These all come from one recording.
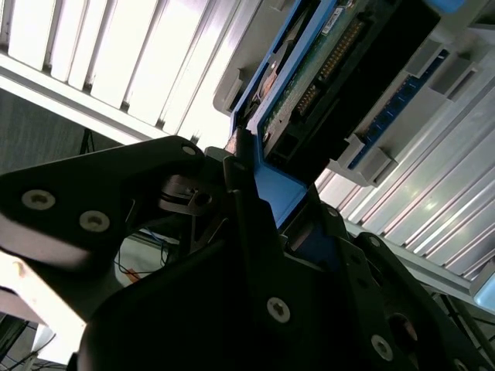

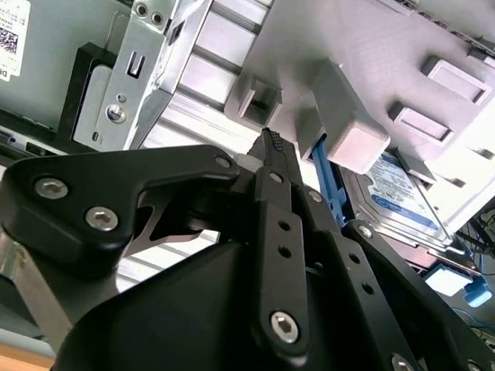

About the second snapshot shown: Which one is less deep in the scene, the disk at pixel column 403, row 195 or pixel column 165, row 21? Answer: Pixel column 165, row 21, it seems.
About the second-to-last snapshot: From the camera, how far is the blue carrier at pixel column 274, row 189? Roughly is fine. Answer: I'd estimate 13 cm.
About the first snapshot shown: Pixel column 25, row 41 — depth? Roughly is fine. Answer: It's about 29 cm away.
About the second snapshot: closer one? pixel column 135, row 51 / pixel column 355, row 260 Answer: Pretty sure it's pixel column 355, row 260.
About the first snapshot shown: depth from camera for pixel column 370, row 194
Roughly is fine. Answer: That's 38 cm.
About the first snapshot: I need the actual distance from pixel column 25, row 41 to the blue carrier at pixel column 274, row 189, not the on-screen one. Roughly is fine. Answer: Best guess: 30 cm.
